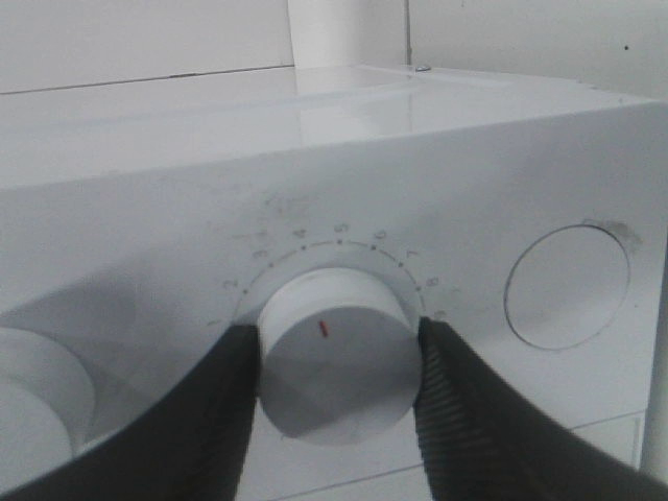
Question: What move in the gripper's own frame would carry the fingertips to the round button at x=569, y=282? Roughly is fine. Use a full sentence.
Answer: From the current fingertip position, the round button at x=569, y=282 is reached by moving 61 millimetres to the right, 11 millimetres up and 20 millimetres forward.

